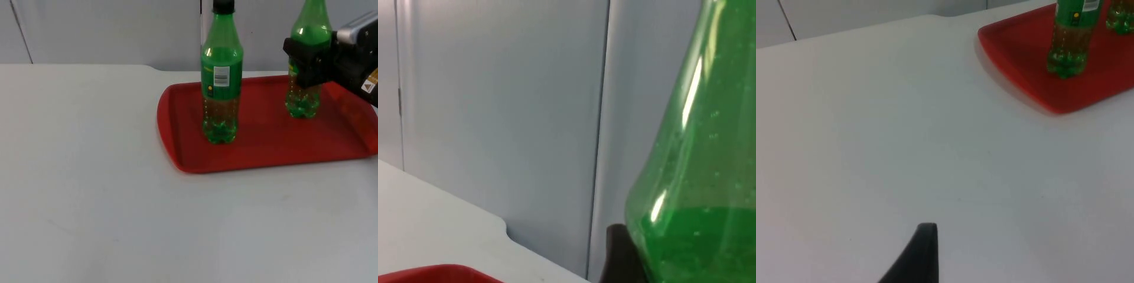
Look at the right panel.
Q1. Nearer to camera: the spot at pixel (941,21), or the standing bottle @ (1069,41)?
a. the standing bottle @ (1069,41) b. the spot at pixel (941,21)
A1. a. the standing bottle @ (1069,41)

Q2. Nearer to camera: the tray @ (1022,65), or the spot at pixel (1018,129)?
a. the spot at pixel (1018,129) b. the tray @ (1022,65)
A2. a. the spot at pixel (1018,129)

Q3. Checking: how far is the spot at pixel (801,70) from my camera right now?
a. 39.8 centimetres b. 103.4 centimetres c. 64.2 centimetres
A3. c. 64.2 centimetres

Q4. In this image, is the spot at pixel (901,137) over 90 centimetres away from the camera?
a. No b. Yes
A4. a. No

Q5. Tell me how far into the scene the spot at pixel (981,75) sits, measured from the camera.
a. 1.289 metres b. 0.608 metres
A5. b. 0.608 metres

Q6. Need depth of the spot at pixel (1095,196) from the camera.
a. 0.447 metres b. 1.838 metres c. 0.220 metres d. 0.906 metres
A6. a. 0.447 metres

